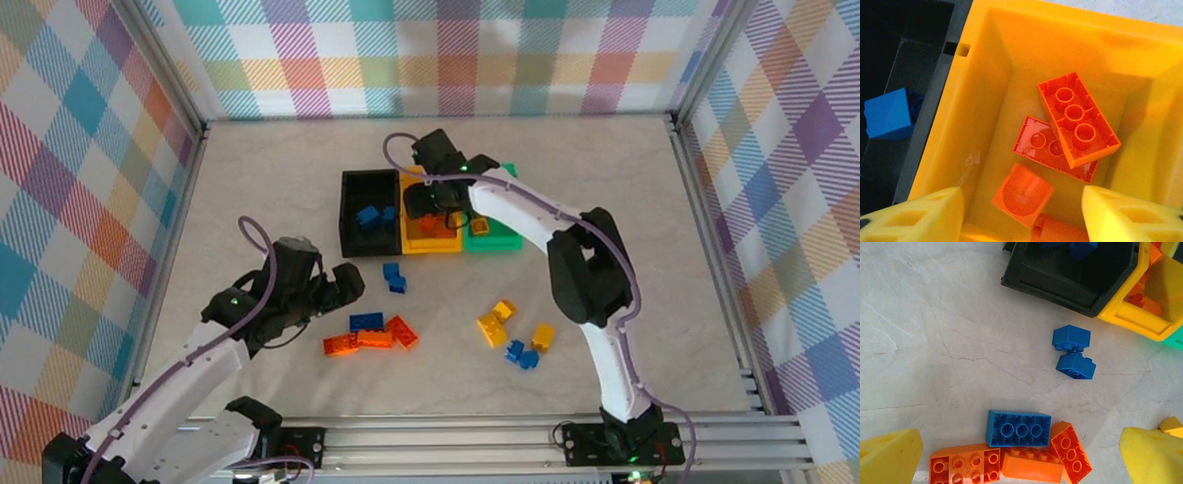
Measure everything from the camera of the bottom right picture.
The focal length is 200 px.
Query: Estimate the distance that separates the black bin located at (1072, 287) and the point at (1090, 420). In centimetres, please. Round it.
Result: 17 centimetres
Query: Estimate the distance that separates the upside-down blue brick located at (1018, 428) and the point at (1085, 304). In centimetres, please. Round it.
Result: 16 centimetres
Query: Estimate the distance that separates the point at (1046, 265) and the point at (1004, 420). In centimetres, please. Round it.
Result: 19 centimetres
Query: Estimate the distance that separates the point at (899, 276) and the point at (1108, 415). In centimetres, please. Round it.
Result: 30 centimetres
Query: i need the depth for the upside-down blue brick located at (1018, 428)
In centimetres, please. Round it.
Result: 20 centimetres
Query: Between the point at (1046, 265) and the point at (899, 276), which is nearer the lens?
Result: The point at (899, 276)
